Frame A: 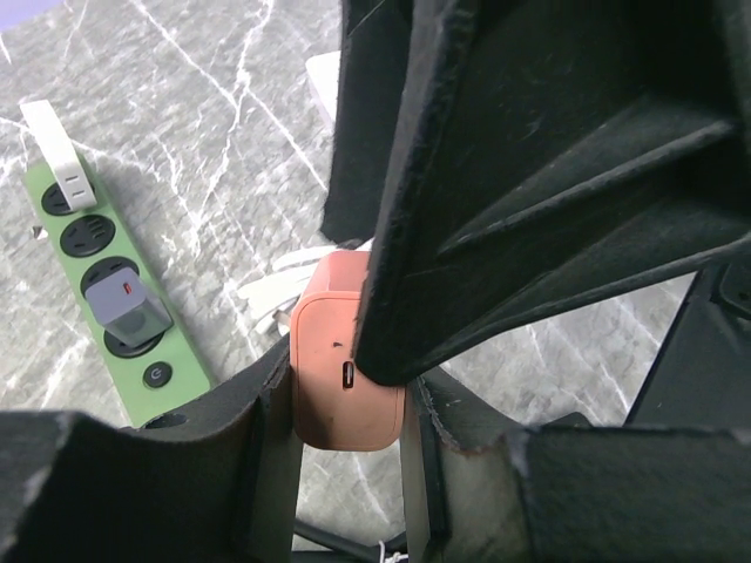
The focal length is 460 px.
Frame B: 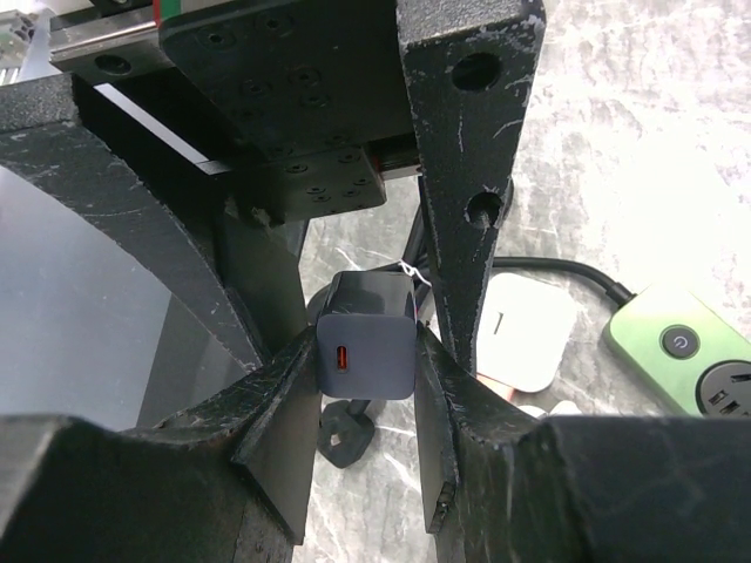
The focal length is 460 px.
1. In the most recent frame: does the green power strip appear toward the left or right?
Right.
